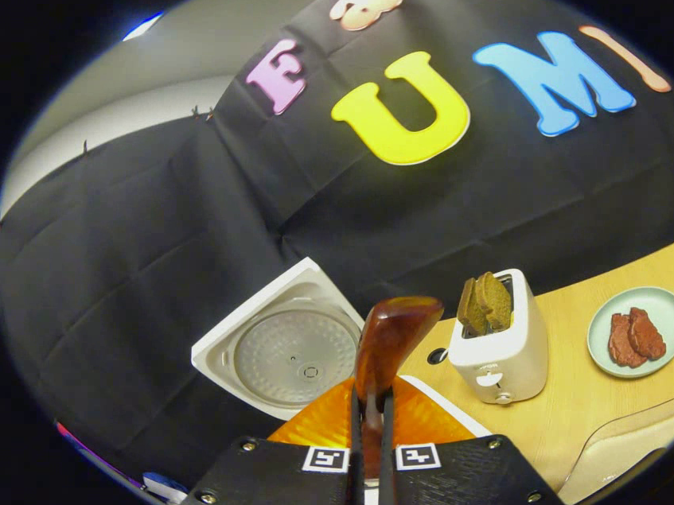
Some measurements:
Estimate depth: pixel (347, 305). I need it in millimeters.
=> 339 millimeters.
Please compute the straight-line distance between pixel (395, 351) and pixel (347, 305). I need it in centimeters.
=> 25.1 centimeters.
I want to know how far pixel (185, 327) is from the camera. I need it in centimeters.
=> 78.2 centimeters.
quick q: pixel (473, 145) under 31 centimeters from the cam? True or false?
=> False.
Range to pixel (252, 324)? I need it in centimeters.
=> 30.8 centimeters.
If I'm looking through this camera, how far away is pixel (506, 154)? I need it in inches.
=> 17.6 inches.
